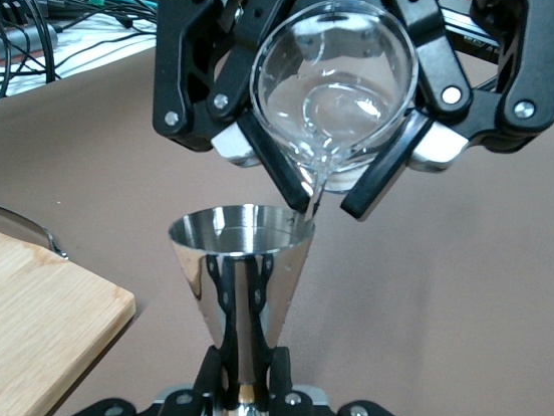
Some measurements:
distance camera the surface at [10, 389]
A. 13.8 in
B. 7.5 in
B
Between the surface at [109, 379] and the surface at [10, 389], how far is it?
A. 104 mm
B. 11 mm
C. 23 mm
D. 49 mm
D
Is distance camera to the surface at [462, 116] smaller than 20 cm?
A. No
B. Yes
B
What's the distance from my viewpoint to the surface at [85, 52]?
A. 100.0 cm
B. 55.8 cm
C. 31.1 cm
B
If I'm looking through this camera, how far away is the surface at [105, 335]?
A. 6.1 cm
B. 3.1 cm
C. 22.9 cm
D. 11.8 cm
C
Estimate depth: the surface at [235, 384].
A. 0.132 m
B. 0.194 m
A
